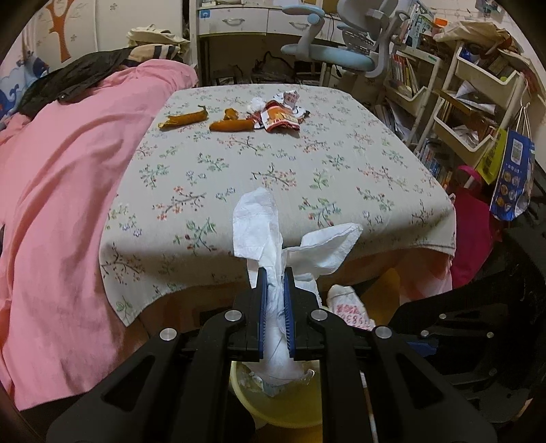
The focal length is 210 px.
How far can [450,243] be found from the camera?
251mm

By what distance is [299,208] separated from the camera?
0.220 m

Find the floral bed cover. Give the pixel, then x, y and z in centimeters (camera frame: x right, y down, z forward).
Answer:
[273,164], at (0.3, -7.6, 26.9)

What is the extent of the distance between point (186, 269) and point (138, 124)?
1.030 ft

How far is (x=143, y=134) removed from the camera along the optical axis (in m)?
0.312

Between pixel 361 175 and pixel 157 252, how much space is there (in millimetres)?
269

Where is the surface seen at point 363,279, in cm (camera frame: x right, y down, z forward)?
(20.2, 12.6, 41.8)

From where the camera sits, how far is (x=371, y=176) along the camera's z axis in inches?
10.56

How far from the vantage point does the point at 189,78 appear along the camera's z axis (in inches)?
23.10

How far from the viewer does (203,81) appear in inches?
46.76

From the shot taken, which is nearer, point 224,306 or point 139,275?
point 139,275

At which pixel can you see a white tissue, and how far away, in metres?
(263, 222), 0.133 metres

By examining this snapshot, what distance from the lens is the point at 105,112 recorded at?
269 millimetres

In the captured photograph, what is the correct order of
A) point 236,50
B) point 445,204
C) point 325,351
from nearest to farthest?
point 325,351 → point 445,204 → point 236,50

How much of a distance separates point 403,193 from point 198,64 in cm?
134.0

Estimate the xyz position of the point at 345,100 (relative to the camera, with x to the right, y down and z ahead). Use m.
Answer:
(0.204, -0.334, 0.482)

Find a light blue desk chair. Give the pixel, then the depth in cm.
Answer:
(338,51), 59.8 cm

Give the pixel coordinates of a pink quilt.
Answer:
[61, 204]

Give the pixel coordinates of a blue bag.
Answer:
[512, 177]

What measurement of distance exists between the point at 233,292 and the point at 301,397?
29.6 centimetres

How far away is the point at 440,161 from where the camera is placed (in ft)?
2.329

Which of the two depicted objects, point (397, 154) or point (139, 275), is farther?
point (397, 154)
